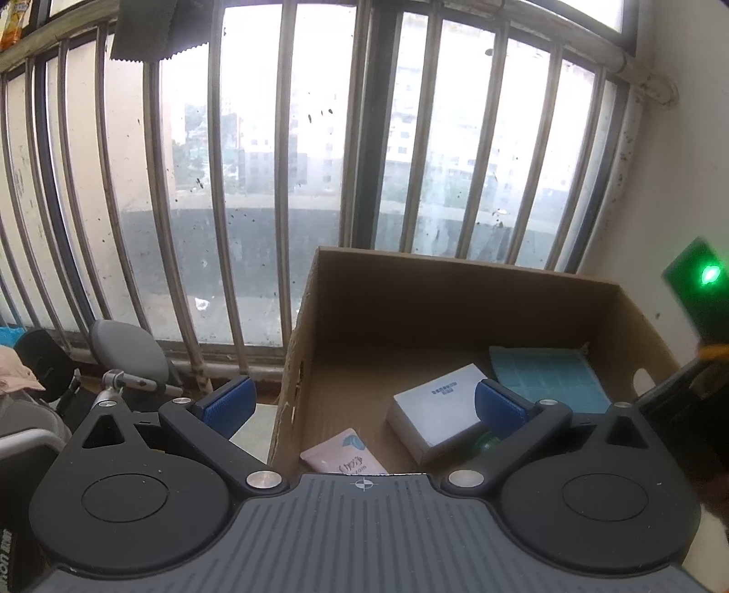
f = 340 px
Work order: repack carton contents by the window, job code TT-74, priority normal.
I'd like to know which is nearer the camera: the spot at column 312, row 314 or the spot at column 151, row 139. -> I'd say the spot at column 312, row 314.
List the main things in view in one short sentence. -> In view are a large open brown box, a white box and a small pale packet inside it, a flat teal item, a barred window, and a black gripper with blue tips.
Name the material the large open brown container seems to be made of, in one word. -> Cardboard
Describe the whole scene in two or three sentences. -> A large open brown box sits in front of a bright window with vertical bars, holding a white box, a pale packet and a flat teal item. A black gripper with blue tips reaches in from the bottom of the view. Another black device with a green light is on the right, and grey and black equipment is on the left.
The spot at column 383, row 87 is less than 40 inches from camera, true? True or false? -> true
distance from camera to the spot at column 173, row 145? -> The camera is 18.9 inches from the spot at column 173, row 145.
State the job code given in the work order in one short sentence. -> The job code is TT-74.
